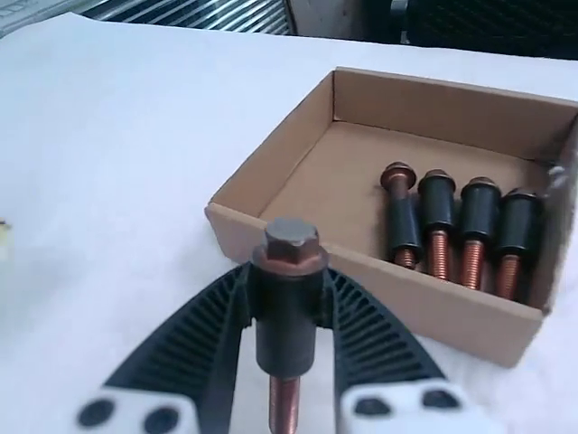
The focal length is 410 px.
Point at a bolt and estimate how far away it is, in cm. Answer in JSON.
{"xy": [436, 187], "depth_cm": 22.2}
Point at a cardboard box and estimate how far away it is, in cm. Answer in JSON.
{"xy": [313, 172], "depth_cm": 27.4}
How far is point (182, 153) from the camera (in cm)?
31.9
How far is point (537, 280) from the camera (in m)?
0.172
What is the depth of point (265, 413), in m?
0.169
